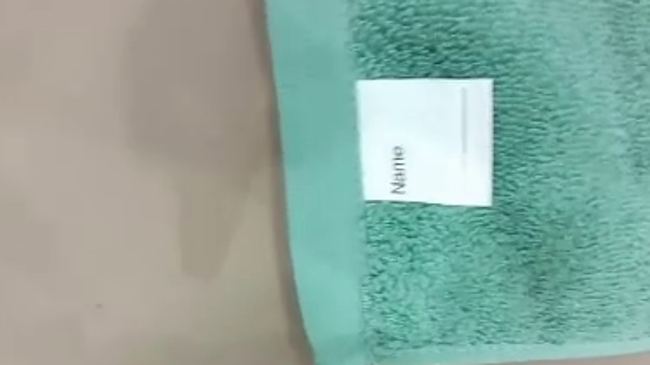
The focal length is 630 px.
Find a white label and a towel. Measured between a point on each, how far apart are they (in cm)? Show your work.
White label: pixel (423, 143), depth: about 15.0 cm
Towel: pixel (584, 66), depth: about 14.2 cm
Difference in the image plane: about 4.5 cm
Depth difference = 15.0 - 14.2 = 0.8 cm
Straight-line distance = sqrt(difference in the image plane^2 + depth difference^2) = sqrt(4.5^2 + 0.8^2) = 4.6 cm
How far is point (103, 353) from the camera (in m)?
0.179
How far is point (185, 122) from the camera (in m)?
0.148
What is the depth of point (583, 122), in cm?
14.8
